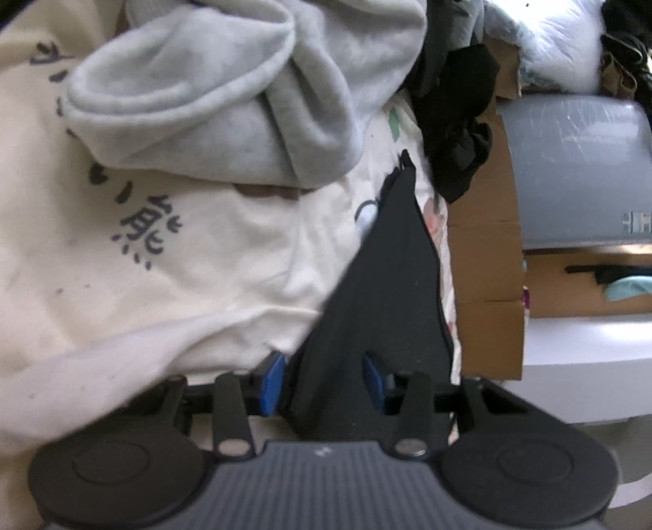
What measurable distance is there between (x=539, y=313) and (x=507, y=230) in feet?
1.53

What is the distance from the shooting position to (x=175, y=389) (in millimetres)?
81

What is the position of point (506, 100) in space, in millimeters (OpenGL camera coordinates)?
(486, 486, -568)

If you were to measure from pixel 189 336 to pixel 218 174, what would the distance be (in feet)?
0.19

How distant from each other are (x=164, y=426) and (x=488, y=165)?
812 mm

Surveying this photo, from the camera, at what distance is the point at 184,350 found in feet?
0.28

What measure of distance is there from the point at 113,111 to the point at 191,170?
4.9 cm

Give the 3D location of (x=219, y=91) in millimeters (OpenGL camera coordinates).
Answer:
(-21, 39, -49)

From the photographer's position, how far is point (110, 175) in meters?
0.07

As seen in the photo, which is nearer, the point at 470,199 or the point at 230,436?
the point at 230,436

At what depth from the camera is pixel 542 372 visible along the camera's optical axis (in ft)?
2.20

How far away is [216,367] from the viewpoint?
0.11 metres

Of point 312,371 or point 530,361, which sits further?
point 530,361

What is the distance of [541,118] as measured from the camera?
0.54 meters

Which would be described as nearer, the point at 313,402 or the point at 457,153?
the point at 313,402

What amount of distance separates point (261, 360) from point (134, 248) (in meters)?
0.08

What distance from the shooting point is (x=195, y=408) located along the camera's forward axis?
0.08 m

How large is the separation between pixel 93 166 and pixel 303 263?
11.6 cm

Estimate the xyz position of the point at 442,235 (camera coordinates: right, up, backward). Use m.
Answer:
(0.260, 0.107, -0.604)

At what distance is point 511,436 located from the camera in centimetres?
5.4

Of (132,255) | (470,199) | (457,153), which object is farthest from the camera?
(470,199)

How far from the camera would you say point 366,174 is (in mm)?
244

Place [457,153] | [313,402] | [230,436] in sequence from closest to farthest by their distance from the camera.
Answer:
[230,436] → [313,402] → [457,153]
